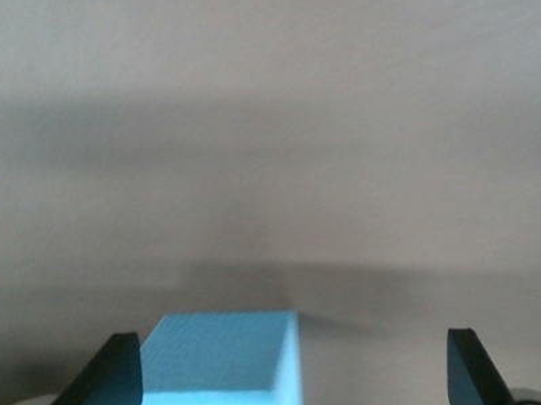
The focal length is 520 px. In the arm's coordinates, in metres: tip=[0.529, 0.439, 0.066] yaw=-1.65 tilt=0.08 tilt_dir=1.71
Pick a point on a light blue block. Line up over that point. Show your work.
Light blue block: pixel (224, 390)
Going straight down, the gripper lands at: (313, 268)
Error right in the image: about -0.024 m
Error up in the image: about -0.020 m
Image right, in the arm's axes = (cos(yaw), sin(yaw)) = (cos(-1.65), sin(-1.65)) = (-0.079, -0.997)
Image up, in the arm's axes = (-sin(yaw), cos(yaw)) = (0.997, -0.079)
Move = error right * image right + error up * image up = -0.024 * (-0.079, -0.997) + (-0.020) * (0.997, -0.079) = (-0.018, 0.026) m
Target = tip + move = (0.529, 0.439) + (-0.018, 0.026) = (0.511, 0.465) m
Length of the move = sqrt((-0.018)^2 + 0.026^2) = 0.032 m
Lined up to begin with (within 0.02 m)? 0.032 >= 0.02, so no
